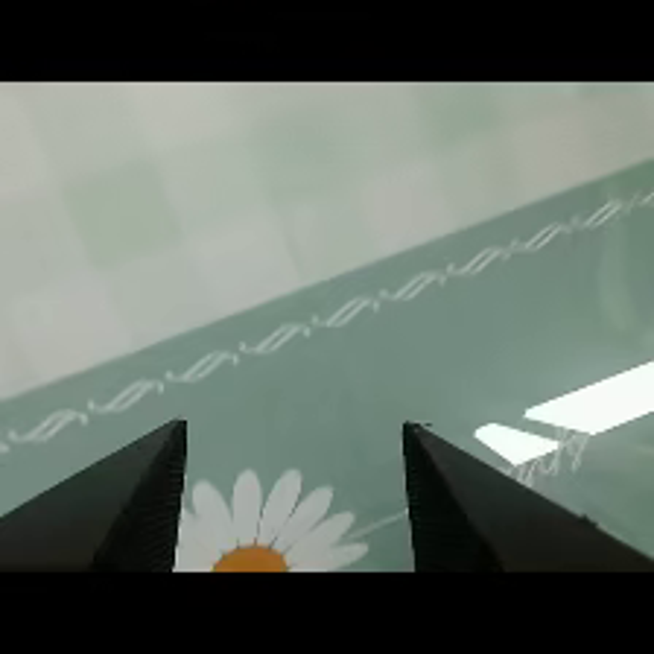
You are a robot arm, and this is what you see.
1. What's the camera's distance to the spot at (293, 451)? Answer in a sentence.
In this image, the depth of the spot at (293, 451) is roughly 33.0 centimetres.
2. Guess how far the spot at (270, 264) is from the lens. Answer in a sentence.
The distance from the camera to the spot at (270, 264) is 31.0 centimetres.
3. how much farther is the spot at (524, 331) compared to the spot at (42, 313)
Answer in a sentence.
The front-to-back separation from the spot at (42, 313) back to the spot at (524, 331) is 6.3 centimetres.
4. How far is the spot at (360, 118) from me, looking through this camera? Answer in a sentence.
The picture puts the spot at (360, 118) at a depth of 31.1 centimetres.
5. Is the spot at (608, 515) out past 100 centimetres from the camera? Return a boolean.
False
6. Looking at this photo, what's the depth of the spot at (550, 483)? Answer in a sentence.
As far as I can tell, the spot at (550, 483) is 37.3 centimetres from the camera.
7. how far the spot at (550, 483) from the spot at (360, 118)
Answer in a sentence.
The distance of the spot at (550, 483) from the spot at (360, 118) is about 21.4 centimetres.
